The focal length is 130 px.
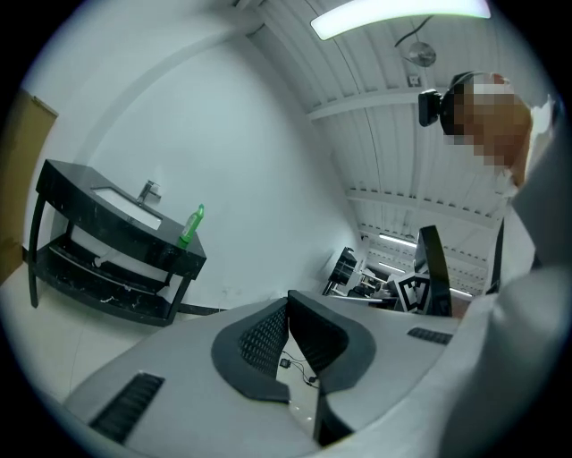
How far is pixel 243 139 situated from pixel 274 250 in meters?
1.283

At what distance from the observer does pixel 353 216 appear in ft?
10.785

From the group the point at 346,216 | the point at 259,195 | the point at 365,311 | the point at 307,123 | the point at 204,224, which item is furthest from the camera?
the point at 346,216

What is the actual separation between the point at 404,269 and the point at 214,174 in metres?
6.121

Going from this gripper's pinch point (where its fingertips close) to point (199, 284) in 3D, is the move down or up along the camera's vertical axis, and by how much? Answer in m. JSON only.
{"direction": "down", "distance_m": 0.498}

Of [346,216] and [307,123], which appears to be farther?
[346,216]

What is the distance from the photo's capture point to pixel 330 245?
106.34 inches

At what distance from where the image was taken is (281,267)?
1.832m

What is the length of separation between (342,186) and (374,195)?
2.140ft

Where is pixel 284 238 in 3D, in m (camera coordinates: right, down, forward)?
(-0.035, 0.154, 1.751)

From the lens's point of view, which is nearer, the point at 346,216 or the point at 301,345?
the point at 301,345

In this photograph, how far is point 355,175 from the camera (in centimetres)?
230.8

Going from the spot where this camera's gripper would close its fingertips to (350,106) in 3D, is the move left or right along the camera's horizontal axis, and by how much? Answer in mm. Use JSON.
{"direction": "right", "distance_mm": 677}

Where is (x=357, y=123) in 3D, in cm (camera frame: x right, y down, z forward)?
(92.3, -134.6, 140.2)

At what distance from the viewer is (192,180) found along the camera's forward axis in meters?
0.905

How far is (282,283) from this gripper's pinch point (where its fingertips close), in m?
2.000

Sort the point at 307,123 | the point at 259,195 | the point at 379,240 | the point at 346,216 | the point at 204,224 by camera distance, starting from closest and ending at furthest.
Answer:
the point at 204,224
the point at 259,195
the point at 307,123
the point at 346,216
the point at 379,240

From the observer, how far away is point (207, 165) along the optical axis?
0.952 m

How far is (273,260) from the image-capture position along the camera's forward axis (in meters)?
1.699

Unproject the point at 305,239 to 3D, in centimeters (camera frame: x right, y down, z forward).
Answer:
(27.5, 19.6, 206.3)

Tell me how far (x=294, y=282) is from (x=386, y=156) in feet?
7.931

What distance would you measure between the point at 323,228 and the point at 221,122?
82.00 inches

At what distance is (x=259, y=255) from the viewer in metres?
1.533

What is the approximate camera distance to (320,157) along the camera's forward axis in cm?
187.2

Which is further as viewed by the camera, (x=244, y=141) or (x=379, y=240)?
(x=379, y=240)

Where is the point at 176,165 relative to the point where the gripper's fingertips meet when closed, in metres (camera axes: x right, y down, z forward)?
(-0.834, -0.513, 0.681)

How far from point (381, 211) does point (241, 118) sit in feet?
10.555
